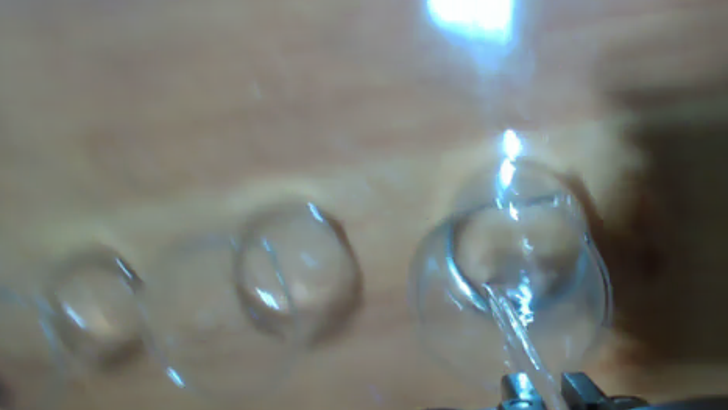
At what distance from the camera does the surface at (396, 42) appear?
Answer:
Roughly 39 centimeters from the viewpoint.
At what distance from the camera does the surface at (166, 116) appear?
Answer:
Roughly 43 centimeters from the viewpoint.
At what distance from the camera does the surface at (53, 304) appear?
Answer:
Roughly 48 centimeters from the viewpoint.
At what distance from the camera does the surface at (657, 254) appear?
Answer:
Roughly 38 centimeters from the viewpoint.
At what distance from the camera does the surface at (77, 236) appear?
Answer:
Roughly 47 centimeters from the viewpoint.
